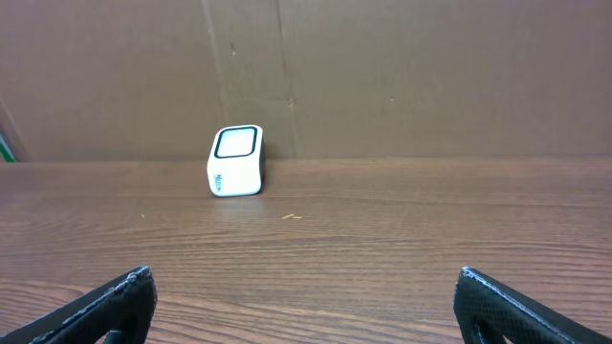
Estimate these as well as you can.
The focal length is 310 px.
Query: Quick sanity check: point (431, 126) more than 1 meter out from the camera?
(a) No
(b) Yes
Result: (a) No
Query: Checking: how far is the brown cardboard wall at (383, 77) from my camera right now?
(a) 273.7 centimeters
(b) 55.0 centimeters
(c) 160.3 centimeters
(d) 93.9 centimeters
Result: (b) 55.0 centimeters
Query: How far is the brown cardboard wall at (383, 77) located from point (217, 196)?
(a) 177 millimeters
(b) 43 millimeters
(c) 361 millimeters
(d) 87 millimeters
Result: (c) 361 millimeters
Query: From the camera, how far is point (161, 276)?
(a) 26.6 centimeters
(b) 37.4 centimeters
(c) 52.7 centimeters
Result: (b) 37.4 centimeters
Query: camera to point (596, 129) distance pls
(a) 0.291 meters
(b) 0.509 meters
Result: (b) 0.509 meters
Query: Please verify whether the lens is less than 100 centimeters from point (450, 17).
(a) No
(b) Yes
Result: (b) Yes
